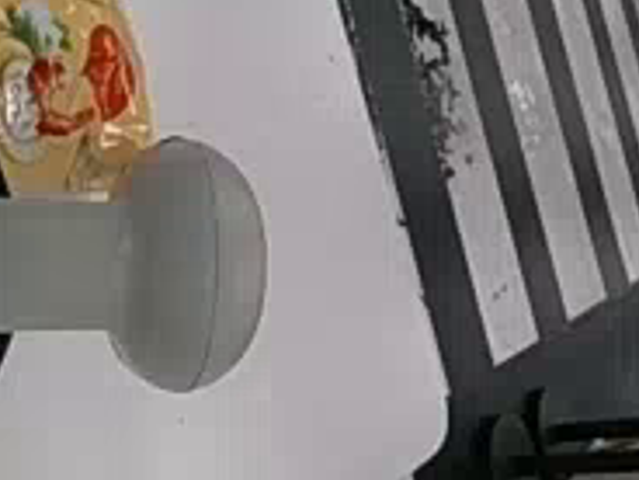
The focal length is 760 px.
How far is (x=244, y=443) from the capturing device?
0.436 meters

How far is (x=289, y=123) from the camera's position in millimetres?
543

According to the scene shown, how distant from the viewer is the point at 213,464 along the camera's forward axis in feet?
1.355

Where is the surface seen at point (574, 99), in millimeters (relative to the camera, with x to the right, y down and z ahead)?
(1211, -675, 3785)

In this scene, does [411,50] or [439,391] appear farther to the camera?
[411,50]

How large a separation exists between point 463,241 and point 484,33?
3.290 ft

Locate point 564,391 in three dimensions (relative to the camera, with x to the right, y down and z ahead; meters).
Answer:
(0.888, 0.558, 2.862)

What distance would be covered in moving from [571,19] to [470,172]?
1.856 m

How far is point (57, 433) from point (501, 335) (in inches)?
92.03

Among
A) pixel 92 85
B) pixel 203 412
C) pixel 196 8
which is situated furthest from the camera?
pixel 196 8

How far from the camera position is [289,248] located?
511mm

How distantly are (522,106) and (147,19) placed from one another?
9.629ft

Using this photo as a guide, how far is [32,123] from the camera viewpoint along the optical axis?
306 millimetres

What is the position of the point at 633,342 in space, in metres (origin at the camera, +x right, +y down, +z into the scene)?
(1.458, 0.484, 3.687)

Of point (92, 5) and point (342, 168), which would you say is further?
point (342, 168)

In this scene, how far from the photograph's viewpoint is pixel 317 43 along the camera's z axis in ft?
1.954

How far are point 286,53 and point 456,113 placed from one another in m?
2.187

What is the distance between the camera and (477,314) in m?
2.451

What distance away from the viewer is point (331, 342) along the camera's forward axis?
1.717 feet

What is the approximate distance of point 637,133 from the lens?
15.160 feet

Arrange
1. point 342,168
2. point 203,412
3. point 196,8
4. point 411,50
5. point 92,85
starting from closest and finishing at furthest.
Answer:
point 92,85 < point 203,412 < point 196,8 < point 342,168 < point 411,50

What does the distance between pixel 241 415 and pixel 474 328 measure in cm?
203.7
